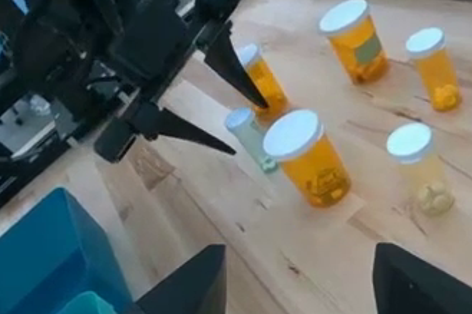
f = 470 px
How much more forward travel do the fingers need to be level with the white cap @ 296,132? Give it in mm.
231 mm
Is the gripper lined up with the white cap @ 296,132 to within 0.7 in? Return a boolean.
false
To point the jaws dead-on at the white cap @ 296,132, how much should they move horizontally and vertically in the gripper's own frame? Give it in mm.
right: 18 mm; down: 25 mm
